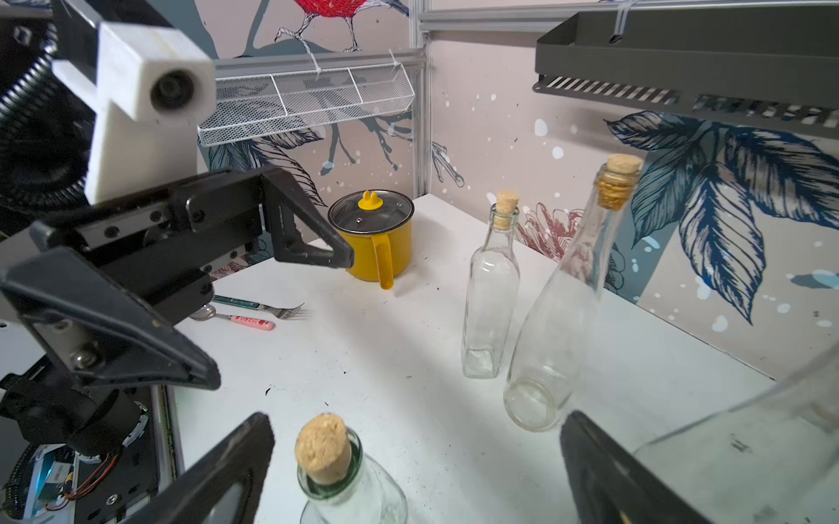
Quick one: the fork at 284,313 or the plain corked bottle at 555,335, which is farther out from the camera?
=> fork
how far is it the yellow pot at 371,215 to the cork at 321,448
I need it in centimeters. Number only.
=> 47.3
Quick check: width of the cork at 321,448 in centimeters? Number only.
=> 2.2
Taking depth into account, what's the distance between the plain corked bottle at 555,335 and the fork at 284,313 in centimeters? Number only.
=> 46.9
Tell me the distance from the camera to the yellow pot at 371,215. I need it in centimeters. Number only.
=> 56.9
